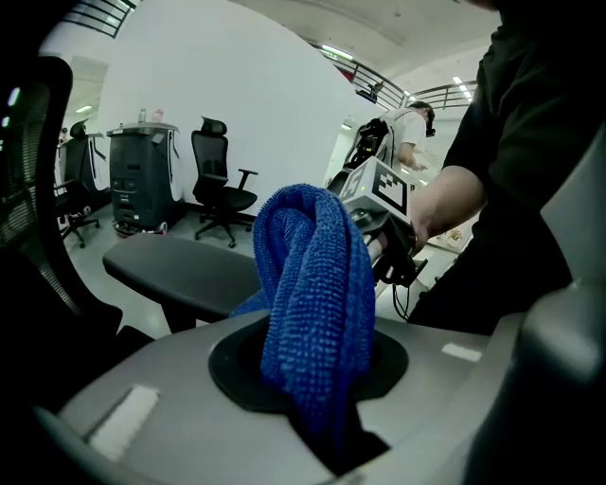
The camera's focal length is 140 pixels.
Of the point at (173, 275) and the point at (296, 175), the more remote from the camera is the point at (296, 175).
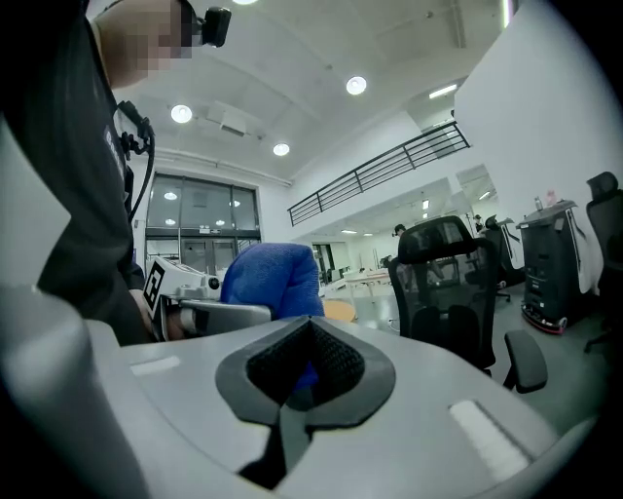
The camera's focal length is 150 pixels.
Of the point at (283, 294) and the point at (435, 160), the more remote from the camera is the point at (435, 160).
